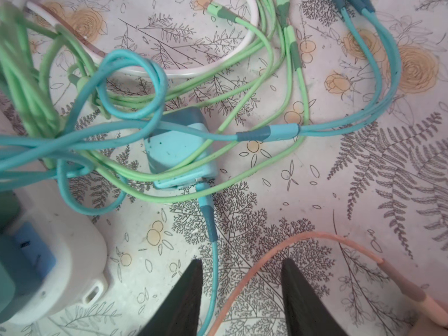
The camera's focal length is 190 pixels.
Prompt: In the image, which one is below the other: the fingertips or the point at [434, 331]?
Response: In the image, the point at [434, 331] is below the fingertips.

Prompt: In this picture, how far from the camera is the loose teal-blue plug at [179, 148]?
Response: It's 0.122 m away.

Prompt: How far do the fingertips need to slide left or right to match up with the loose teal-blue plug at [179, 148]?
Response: It's 0.041 m to the left.

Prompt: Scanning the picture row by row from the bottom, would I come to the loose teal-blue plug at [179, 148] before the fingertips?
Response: No.

